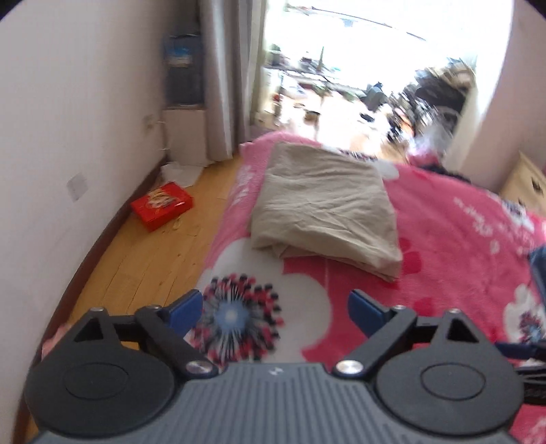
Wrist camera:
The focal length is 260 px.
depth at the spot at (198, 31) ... 87.5cm
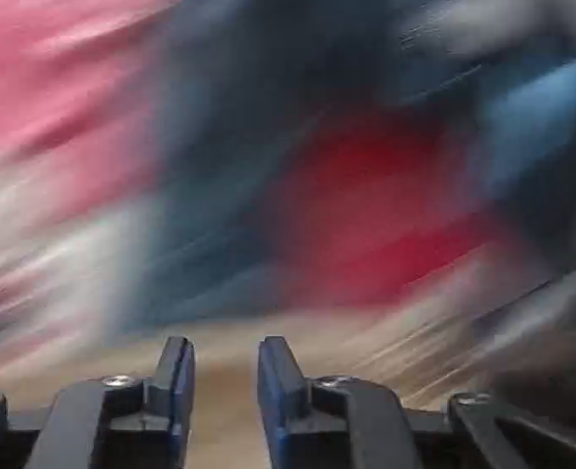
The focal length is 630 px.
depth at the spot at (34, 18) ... 40.2cm
